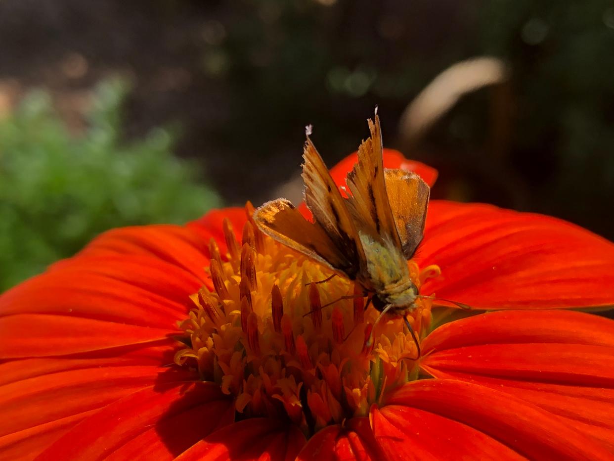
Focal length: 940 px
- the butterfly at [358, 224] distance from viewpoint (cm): 8.9
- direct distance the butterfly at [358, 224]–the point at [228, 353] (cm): 1.7
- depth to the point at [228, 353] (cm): 8.8
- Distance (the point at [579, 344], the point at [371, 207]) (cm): 2.3
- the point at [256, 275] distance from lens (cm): 9.3
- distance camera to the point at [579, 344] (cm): 8.7
